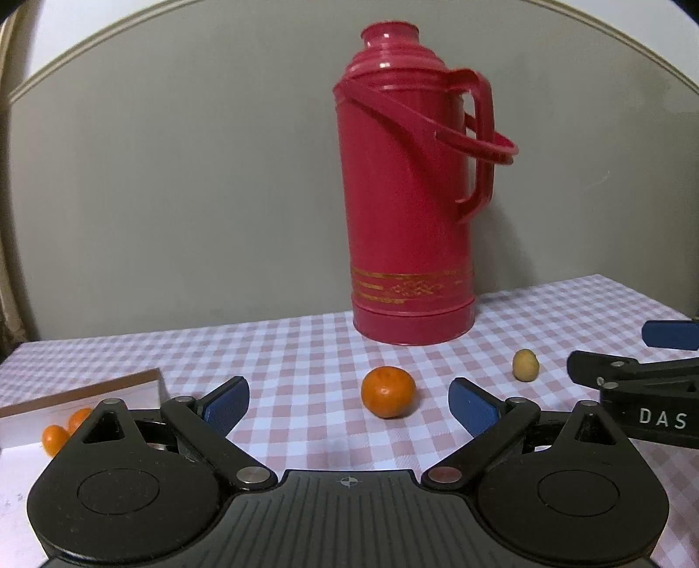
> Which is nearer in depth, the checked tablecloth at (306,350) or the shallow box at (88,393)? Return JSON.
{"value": "shallow box"}
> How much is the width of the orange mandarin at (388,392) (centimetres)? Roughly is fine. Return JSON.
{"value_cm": 4}
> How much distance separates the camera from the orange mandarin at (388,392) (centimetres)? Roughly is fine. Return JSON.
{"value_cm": 22}
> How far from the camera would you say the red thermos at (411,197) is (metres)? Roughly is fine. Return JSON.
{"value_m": 0.30}
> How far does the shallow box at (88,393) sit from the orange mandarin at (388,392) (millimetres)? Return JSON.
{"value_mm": 258}
